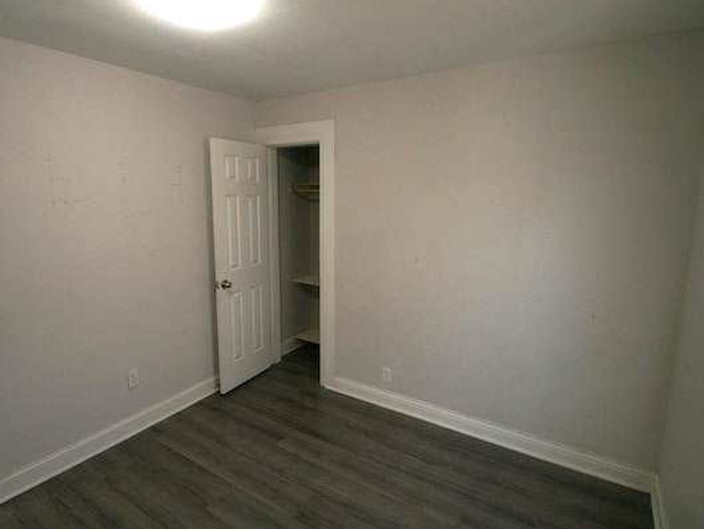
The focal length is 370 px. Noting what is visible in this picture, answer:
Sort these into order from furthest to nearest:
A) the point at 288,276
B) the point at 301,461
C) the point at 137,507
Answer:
1. the point at 288,276
2. the point at 301,461
3. the point at 137,507

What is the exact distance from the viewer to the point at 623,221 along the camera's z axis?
81.0 inches

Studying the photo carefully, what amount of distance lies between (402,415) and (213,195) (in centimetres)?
224

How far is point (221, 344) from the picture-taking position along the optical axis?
3034 mm

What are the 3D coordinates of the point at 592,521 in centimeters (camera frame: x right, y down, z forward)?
(123, 131, 198)

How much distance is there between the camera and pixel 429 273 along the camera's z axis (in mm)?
2677

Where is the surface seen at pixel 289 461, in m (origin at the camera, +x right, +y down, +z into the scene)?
(-0.40, 1.24, 2.37)

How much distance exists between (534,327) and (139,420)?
2.76 meters

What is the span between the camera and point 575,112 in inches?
82.8

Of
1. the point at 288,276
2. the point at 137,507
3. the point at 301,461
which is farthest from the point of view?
the point at 288,276

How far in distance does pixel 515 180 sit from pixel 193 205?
2.32 meters

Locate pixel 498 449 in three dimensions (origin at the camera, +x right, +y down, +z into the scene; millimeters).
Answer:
(965, 1222, 2526)

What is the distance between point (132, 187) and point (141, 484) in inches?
72.4

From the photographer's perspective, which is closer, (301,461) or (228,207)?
(301,461)

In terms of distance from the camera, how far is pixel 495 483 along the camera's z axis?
224 cm

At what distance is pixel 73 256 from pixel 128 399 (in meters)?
1.06

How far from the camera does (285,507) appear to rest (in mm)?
2029

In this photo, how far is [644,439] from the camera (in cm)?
215

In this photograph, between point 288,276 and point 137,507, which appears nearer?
point 137,507

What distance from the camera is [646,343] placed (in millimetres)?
2083

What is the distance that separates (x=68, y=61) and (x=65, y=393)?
1962 millimetres

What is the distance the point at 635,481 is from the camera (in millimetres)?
2183

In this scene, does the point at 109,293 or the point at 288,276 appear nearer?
the point at 109,293
